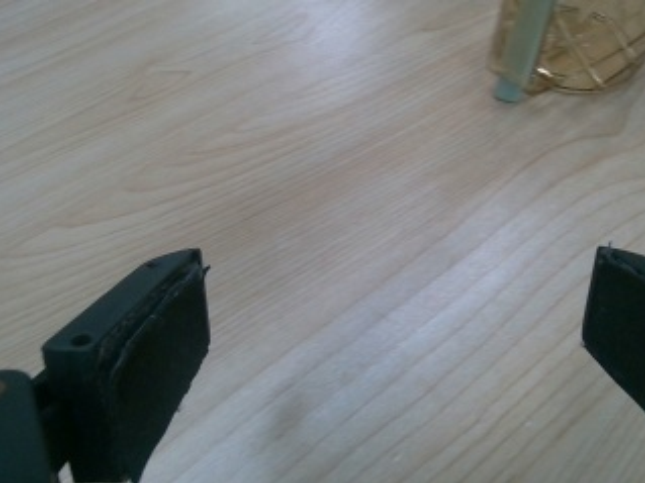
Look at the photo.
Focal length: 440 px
closest between the spot at 176,415 and the spot at 639,98: The spot at 176,415
which farther the spot at 263,69 vs the spot at 389,403: The spot at 263,69
camera-to-spot at 633,336 distance: 3.1 inches
d_depth(the spot at 31,354, the spot at 427,425): 0.9 inches
